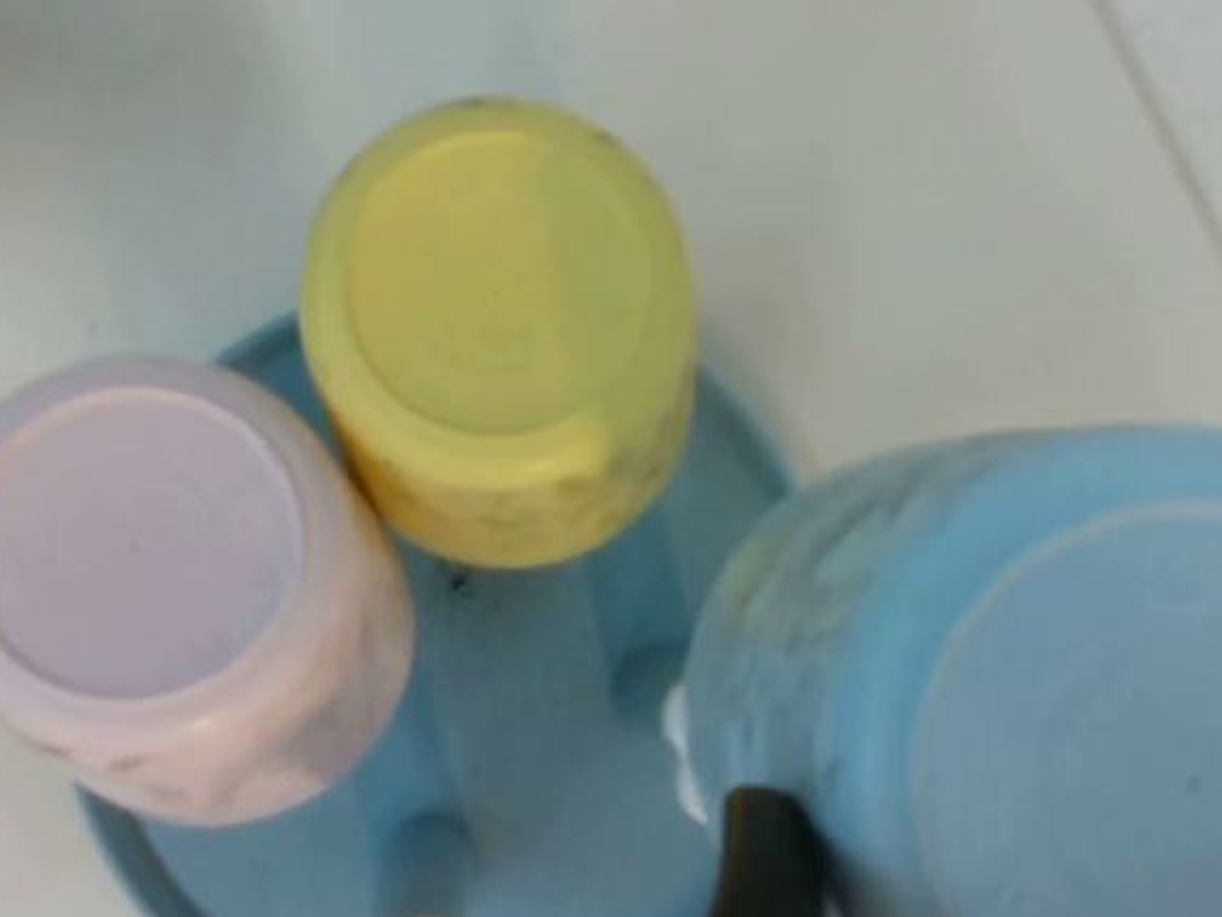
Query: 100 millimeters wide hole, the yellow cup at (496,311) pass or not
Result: yes
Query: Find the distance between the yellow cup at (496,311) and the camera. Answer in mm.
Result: Estimated at 193 millimeters.
